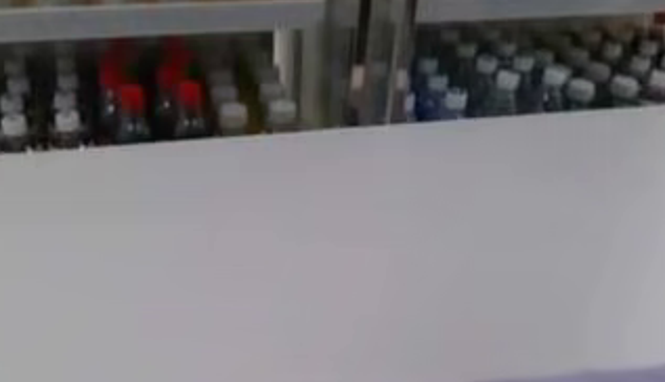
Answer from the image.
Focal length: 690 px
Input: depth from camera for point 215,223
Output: In this image, the depth of point 215,223 is roughly 31.8 cm.
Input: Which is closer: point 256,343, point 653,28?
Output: Comparing how far point 256,343 and point 653,28 are from the camera, the nearer is point 256,343.
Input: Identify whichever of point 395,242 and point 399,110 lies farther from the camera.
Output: In this photo, of point 395,242 and point 399,110, the more distant one is point 399,110.
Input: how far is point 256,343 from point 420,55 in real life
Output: The straight-line distance between point 420,55 and point 256,343 is 100.5 cm.
